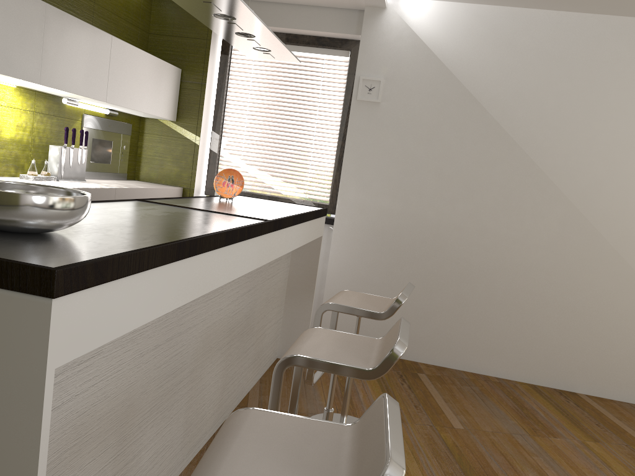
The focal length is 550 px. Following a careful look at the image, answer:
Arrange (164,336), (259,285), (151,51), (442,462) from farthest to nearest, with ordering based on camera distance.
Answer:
1. (151,51)
2. (259,285)
3. (442,462)
4. (164,336)

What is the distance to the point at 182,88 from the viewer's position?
463 centimetres

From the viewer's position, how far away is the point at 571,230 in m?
4.07

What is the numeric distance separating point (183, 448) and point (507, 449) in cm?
179

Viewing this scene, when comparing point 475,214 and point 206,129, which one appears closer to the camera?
point 475,214

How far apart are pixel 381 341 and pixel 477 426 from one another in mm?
1542

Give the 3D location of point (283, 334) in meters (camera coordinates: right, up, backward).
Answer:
(-0.25, -0.70, -3.98)

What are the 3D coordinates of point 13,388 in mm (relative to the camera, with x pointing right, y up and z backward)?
(-565, -281, -1024)

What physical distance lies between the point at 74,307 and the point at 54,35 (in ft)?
8.33

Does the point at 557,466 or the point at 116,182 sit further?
the point at 116,182

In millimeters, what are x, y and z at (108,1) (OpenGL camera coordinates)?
(-1528, 1732, -4026)

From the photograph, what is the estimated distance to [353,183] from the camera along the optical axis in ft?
14.2

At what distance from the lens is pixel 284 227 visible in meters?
2.67

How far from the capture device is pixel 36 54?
2.92 meters

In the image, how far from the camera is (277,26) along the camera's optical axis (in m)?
4.44

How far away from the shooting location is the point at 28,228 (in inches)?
49.8

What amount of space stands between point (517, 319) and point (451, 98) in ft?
5.74

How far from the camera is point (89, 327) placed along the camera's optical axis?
1.13 meters

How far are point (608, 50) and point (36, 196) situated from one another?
4.00 m

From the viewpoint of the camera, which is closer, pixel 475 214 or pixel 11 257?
pixel 11 257

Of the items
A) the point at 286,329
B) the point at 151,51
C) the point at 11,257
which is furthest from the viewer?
the point at 151,51

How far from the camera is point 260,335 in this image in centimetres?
340

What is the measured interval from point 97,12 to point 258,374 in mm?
2780
